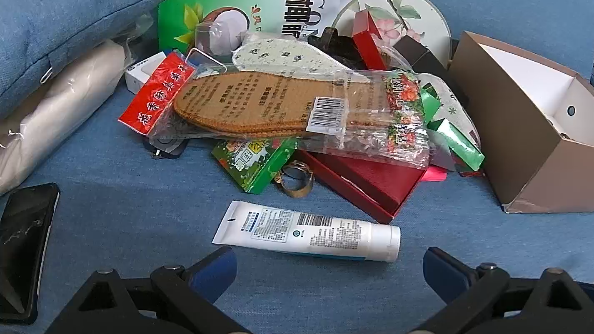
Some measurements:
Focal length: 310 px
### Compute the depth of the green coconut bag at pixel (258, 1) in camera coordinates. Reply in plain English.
The depth is 38.0 cm.

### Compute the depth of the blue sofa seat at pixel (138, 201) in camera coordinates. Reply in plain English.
The depth is 23.5 cm.

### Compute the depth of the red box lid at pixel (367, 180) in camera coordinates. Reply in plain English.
The depth is 24.8 cm.

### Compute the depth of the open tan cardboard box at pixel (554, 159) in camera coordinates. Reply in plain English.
The depth is 25.4 cm.

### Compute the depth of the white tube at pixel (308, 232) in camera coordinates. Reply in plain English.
The depth is 22.9 cm.

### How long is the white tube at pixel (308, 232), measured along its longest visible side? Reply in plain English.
around 14.0 cm

